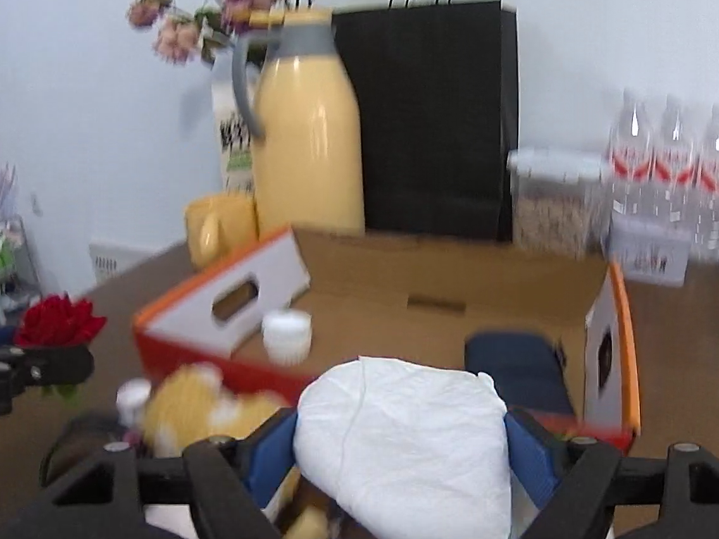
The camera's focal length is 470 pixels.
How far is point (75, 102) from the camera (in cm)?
99.8
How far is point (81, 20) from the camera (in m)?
0.868
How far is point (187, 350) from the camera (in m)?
0.278
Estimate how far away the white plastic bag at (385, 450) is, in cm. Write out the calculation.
True size ~ 6.0 cm
Endpoints: (294, 447), (508, 456)
Size in the image = sqrt((508 - 294)**2 + (456 - 447)**2) = 214 px
Distance from the camera = focal length * true size / size in the image = 470 * 6.0 / 214 = 13.2 cm
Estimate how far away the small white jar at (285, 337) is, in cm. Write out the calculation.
True size ~ 4.1 cm
Endpoints: (262, 337), (311, 337)
Size in the image = 311 - 262 = 49 px
Distance from the camera = focal length * true size / size in the image = 470 * 4.1 / 49 = 39.3 cm
